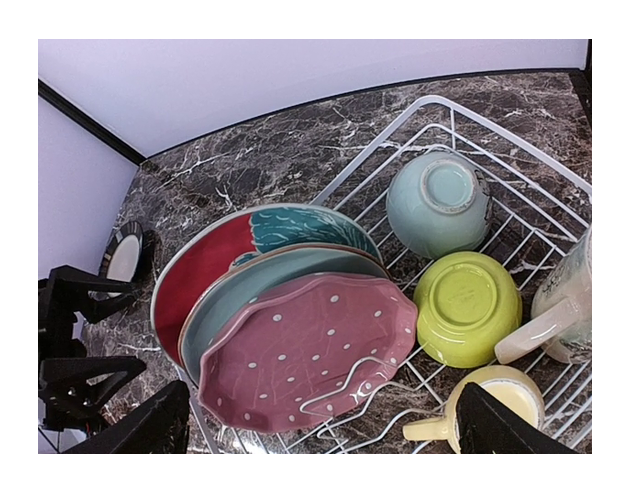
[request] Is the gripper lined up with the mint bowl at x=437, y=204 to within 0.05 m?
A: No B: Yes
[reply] A
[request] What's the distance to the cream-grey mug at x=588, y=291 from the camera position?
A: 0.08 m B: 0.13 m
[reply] B
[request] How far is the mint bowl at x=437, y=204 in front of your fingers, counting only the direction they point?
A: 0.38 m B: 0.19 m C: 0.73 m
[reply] B
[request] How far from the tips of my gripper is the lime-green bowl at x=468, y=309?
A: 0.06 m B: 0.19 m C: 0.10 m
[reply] B
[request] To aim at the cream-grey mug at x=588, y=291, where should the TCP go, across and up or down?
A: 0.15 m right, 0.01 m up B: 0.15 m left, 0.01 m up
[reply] A
